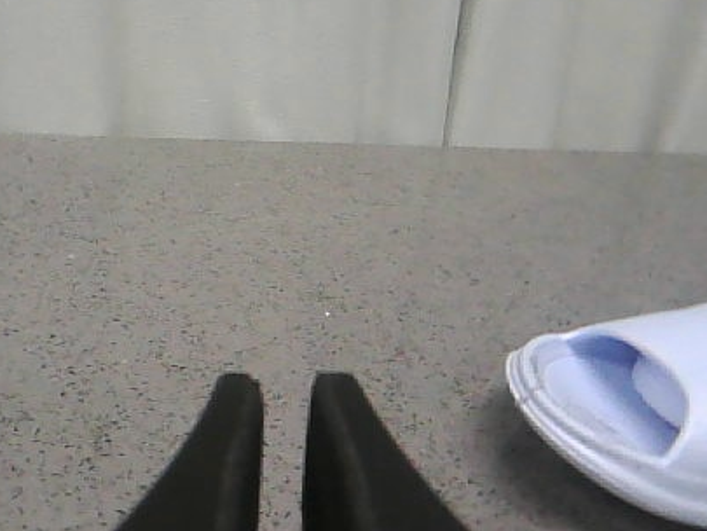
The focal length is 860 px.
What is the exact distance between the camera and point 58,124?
0.596m

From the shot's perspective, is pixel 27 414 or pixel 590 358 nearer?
pixel 27 414

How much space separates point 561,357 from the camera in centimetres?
34.1

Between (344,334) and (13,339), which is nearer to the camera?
(13,339)

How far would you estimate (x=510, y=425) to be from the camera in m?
0.359

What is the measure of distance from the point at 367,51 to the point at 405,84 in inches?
1.57

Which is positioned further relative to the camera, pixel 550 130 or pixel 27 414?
pixel 550 130

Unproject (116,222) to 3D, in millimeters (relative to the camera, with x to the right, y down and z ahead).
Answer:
(-135, -24, 482)

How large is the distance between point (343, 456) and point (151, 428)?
252mm

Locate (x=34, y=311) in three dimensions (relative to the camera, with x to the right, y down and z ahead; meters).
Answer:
(-0.147, 0.021, 0.390)

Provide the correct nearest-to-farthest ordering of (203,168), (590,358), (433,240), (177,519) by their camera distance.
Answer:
(177,519) < (590,358) < (433,240) < (203,168)

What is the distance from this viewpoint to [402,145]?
66.1 cm

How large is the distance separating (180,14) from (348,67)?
0.130 m

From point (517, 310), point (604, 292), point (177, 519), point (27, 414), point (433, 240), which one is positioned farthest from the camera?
point (433, 240)

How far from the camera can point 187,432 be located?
33.1 centimetres

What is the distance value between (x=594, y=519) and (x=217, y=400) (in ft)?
0.815

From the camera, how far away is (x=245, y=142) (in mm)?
629

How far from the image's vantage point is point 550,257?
1.687ft

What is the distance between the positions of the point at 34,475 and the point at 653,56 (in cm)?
59.8

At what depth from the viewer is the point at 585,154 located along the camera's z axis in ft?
2.292

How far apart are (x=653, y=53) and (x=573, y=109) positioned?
0.255 ft

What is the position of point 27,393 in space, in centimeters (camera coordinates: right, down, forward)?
(-12.9, 5.1, 33.8)

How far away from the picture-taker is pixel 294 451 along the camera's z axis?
33.0cm
